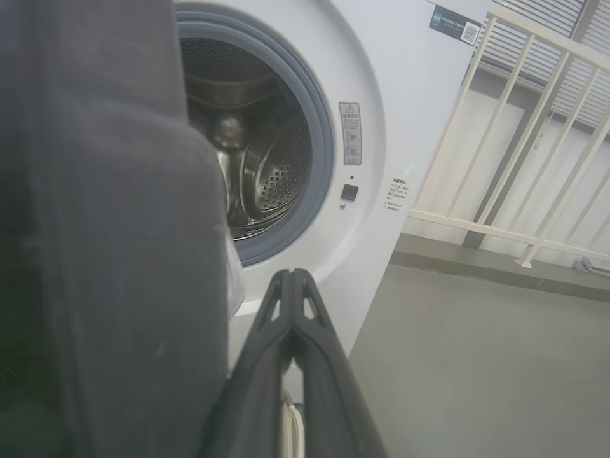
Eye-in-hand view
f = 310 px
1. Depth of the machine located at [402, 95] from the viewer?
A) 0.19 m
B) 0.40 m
B)
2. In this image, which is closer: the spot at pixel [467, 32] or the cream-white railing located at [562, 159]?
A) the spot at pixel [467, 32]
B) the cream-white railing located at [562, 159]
A)
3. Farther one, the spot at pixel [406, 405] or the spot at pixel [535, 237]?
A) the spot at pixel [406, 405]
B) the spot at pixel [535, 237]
B)
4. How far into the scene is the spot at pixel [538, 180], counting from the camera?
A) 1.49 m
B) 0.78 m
A)
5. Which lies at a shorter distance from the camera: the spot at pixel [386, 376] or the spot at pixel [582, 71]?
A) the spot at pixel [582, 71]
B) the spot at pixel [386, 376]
B)
